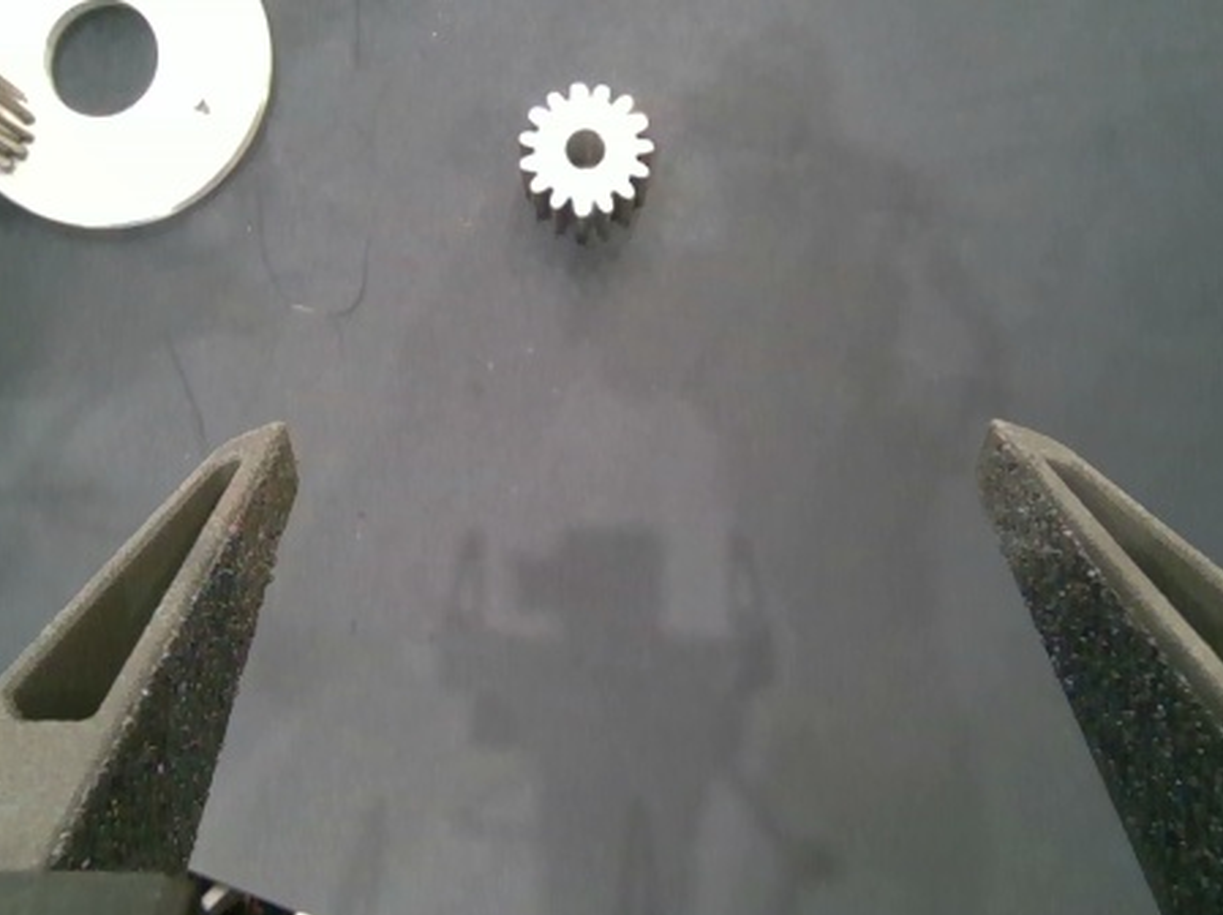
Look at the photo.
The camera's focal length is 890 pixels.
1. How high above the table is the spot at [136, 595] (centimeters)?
Approximately 26.1cm.
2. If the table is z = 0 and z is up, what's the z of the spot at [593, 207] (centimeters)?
Approximately 2.6cm.
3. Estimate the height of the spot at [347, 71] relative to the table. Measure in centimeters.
Approximately 0.0cm.
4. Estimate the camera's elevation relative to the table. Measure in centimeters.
Approximately 35.4cm.
